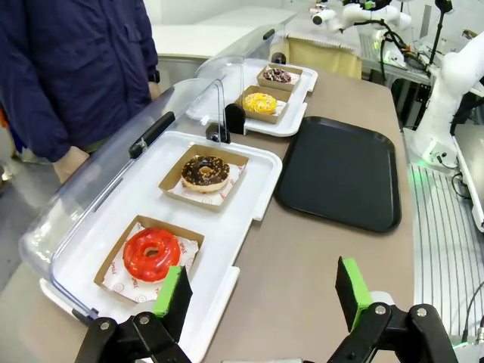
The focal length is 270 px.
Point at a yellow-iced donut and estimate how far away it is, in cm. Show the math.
Location: (255, 102)
Edges: (244, 100), (276, 106)
Apparent size = √((276 - 244)² + (106 - 100)²) = 33 px
Actual size ≈ 8.8 cm
Depth = focal length × actual size / apparent size = 270 × 8.8 / 33 = 72.0 cm
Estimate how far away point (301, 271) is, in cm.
41.6
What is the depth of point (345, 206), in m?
0.513
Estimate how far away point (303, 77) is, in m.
0.893
